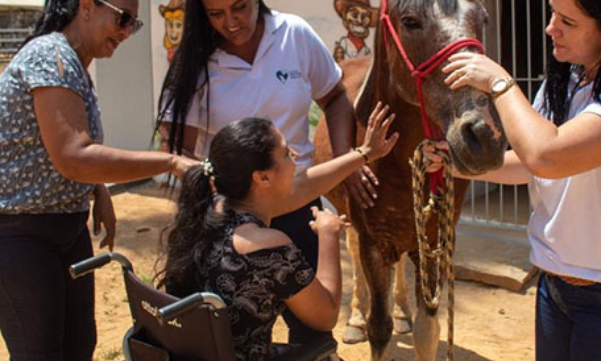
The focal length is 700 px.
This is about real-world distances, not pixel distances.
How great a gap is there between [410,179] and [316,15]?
4.65 m

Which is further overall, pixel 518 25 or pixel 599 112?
pixel 518 25

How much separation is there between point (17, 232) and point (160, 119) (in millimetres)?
668

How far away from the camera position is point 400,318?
4.73m

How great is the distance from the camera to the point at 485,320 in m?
4.79

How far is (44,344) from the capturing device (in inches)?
97.6

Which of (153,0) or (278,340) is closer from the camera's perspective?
(278,340)

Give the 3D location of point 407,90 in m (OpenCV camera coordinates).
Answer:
(0.41, -0.34, 2.61)

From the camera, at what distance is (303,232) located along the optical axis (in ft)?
8.91

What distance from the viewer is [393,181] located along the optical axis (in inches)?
124

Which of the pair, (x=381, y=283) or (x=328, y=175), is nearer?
(x=328, y=175)

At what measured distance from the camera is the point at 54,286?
2.50m

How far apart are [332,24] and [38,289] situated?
537 cm

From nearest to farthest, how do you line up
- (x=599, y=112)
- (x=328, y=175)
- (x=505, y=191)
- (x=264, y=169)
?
1. (x=599, y=112)
2. (x=264, y=169)
3. (x=328, y=175)
4. (x=505, y=191)

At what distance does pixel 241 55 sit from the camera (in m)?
2.71

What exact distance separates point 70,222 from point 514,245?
170 inches

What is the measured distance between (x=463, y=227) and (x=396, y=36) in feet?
13.9

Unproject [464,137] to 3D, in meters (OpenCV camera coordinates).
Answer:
(0.48, -0.13, 2.03)

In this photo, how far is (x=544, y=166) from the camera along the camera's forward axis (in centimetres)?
160

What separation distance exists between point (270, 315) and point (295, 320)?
56cm

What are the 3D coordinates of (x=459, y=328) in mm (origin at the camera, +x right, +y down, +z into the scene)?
(1081, 1010, 4686)

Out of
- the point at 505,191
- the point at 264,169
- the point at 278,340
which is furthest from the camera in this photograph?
the point at 505,191

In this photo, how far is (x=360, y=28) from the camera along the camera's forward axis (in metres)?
7.04
